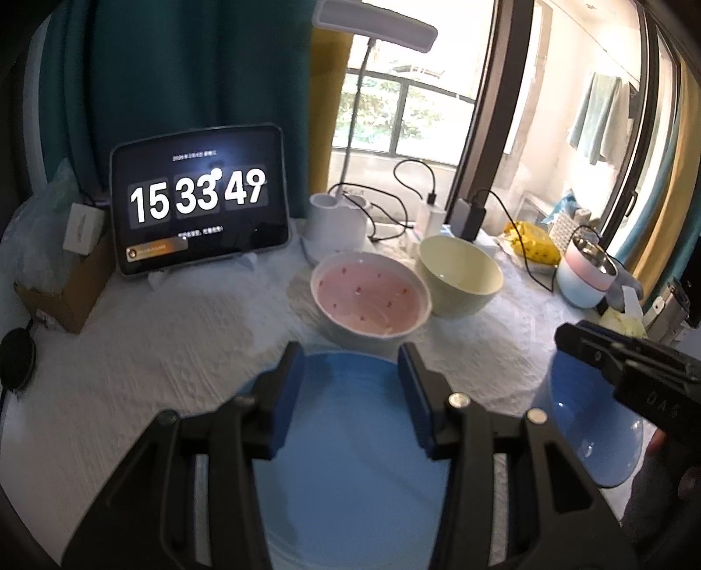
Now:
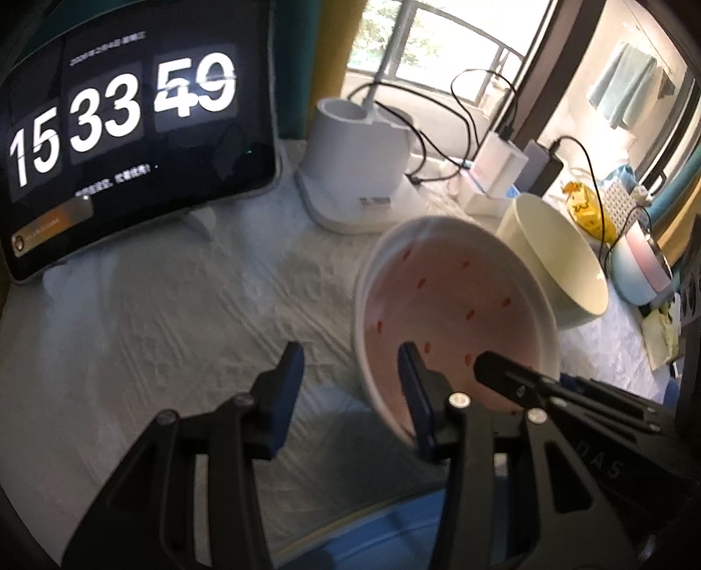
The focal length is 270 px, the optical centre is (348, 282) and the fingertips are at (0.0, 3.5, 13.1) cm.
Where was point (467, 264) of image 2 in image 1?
[379, 275]
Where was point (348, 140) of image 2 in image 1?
[326, 218]
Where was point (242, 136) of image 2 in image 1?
[268, 217]
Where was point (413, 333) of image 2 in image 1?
[357, 315]
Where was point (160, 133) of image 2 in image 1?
[227, 211]
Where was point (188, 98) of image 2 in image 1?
[242, 194]
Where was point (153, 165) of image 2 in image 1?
[224, 227]
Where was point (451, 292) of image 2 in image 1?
[377, 291]
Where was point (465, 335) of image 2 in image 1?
[386, 315]
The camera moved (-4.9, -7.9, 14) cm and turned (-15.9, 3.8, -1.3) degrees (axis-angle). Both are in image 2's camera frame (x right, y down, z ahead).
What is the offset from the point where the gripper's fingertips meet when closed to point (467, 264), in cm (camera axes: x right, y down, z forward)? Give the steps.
Same point in image 1: (379, 275)
Lens distortion: too large to triangulate
Depth by eye: about 14.6 cm
Right of the camera: about 6.9 cm
Down from the camera: about -1.1 cm
From the fingertips = (right, down, depth) - fingertips = (6.9, -1.1, 14.6) - (0.0, 3.5, 13.1) = (6.9, -4.6, 1.5) cm
Between the fingers? no
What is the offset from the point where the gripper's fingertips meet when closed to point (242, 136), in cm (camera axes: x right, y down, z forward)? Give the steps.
Same point in image 1: (268, 217)
Lens distortion: too large to triangulate
Depth by eye: about 15.3 cm
Right of the camera: about -7.3 cm
Down from the camera: about -10.0 cm
From the fingertips = (right, down, depth) - fingertips = (-7.3, -10.0, 15.3) - (0.0, 3.5, 13.1) = (-7.3, -13.5, 2.2) cm
Between the fingers? no
